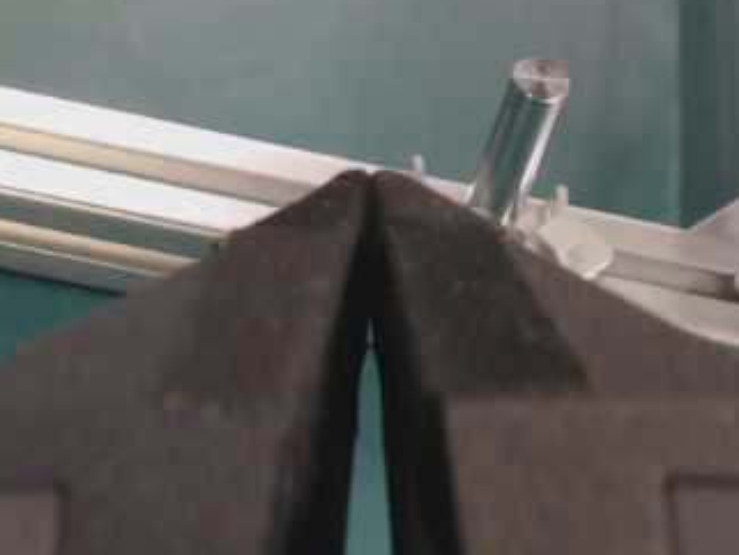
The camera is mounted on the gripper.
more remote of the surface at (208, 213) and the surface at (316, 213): The surface at (208, 213)
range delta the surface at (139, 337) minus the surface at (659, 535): 2.3 cm
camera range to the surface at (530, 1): 42.5 cm
